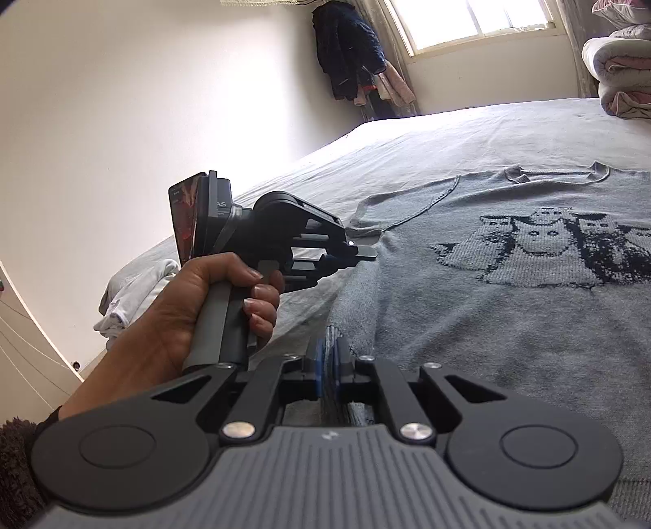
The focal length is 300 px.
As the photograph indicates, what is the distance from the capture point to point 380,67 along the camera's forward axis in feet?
6.648

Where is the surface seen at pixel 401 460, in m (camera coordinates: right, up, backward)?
(0.014, -0.037, -0.049)

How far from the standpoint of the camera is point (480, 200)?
1.263ft

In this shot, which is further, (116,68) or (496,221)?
(116,68)

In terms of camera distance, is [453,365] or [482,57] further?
[482,57]

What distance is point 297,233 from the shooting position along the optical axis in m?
0.250

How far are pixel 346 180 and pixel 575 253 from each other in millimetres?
605

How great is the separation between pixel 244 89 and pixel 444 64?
5.367ft

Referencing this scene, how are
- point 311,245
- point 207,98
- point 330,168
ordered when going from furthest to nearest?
point 207,98 → point 330,168 → point 311,245

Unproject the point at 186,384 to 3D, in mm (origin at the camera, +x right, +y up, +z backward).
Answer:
(-40, -32, -75)

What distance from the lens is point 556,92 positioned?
1484 mm

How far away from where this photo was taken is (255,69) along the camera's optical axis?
72.41 inches

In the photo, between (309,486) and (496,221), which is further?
(496,221)

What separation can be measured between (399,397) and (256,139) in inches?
84.95

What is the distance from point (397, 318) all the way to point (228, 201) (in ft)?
0.565

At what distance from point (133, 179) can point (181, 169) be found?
0.305 m

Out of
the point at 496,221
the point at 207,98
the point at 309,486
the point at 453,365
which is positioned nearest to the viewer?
the point at 309,486

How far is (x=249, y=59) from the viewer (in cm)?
178.1

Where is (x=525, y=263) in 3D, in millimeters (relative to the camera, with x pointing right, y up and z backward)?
(186, 6, -242)

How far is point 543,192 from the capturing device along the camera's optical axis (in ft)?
1.101

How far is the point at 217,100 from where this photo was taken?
1.683 m

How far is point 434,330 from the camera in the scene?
22.8cm

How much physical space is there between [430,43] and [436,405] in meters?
2.928
